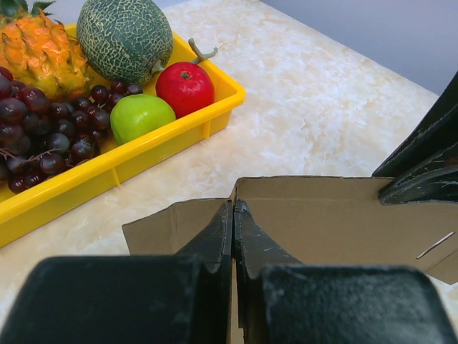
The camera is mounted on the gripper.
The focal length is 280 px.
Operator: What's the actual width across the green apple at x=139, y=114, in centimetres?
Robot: Around 6.4 cm across.
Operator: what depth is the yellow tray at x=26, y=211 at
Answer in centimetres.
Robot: About 24.1 cm.
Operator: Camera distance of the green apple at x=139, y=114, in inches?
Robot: Its depth is about 11.7 in.
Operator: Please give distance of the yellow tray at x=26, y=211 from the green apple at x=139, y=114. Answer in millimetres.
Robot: About 137 mm apart.
